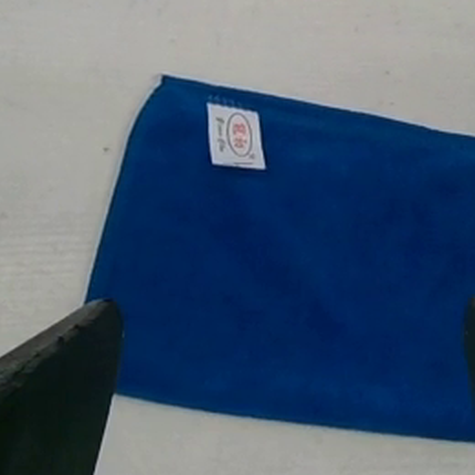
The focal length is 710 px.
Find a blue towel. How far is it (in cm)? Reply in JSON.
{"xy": [295, 289], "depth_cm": 33.3}
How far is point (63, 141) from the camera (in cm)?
33.7
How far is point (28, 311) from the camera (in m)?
0.32
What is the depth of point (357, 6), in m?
0.38
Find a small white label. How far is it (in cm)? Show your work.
Pixel: (234, 128)
Endpoints: (209, 137), (260, 134)
Size in pixels = sqrt((260 - 209)**2 + (137 - 134)**2) = 51 px
True size ~ 2.5 cm
Distance from the camera = focal length * true size / size in pixels = 710 * 2.5 / 51 = 34.8 cm
